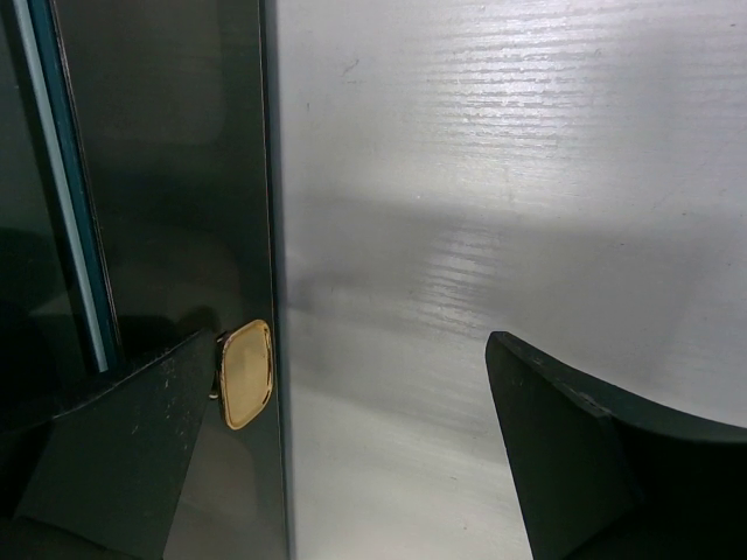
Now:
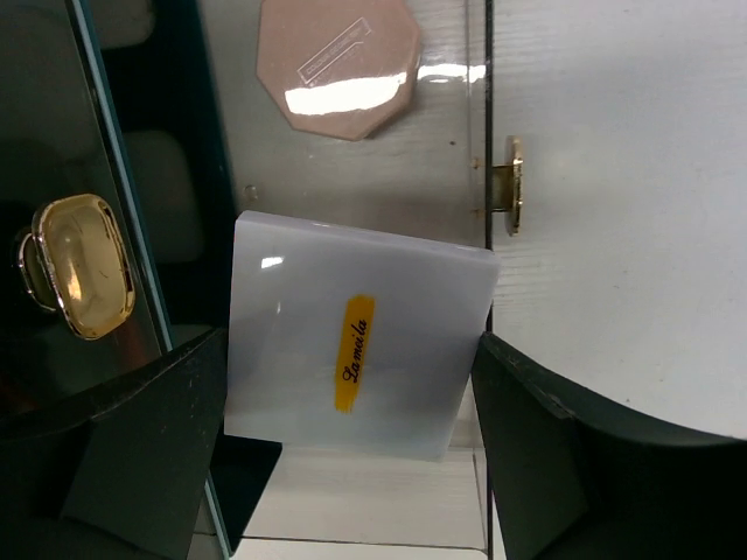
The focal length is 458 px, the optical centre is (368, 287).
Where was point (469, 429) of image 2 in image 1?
out of view
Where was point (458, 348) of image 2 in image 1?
moved
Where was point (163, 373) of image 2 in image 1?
on the gripper
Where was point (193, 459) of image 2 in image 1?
on the gripper
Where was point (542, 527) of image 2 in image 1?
on the gripper
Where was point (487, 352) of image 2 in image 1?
on the gripper
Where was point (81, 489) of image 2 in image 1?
on the gripper
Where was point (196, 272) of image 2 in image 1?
hidden
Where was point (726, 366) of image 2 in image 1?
out of view
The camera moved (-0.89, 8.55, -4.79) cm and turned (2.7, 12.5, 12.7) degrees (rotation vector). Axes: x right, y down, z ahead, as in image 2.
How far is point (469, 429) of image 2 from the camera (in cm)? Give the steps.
Match in image 1: out of view, so can't triangulate
Depth by eye ≈ 26.7 cm
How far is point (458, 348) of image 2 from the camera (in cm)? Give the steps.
Match in image 1: it moved, so can't triangulate
Depth by eye ≈ 13.9 cm
